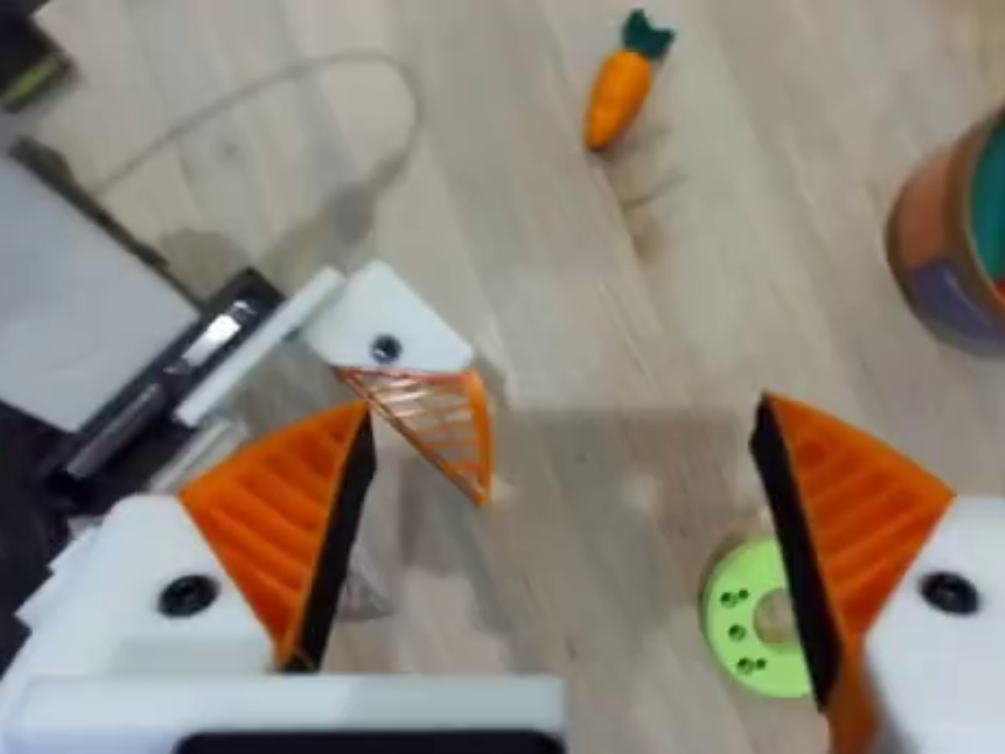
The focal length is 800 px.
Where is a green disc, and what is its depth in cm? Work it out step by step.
Location: (753, 646)
Endpoints: (732, 551), (766, 695)
Size in the image = sqrt((766 - 732)^2 + (695 - 551)^2) = 148 px
True size: about 8.3 cm
Distance = focal length * true size / size in the image = 800 * 8.3 / 148 = 44.9 cm
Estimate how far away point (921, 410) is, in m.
0.476
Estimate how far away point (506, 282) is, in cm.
46.7
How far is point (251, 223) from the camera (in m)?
0.461
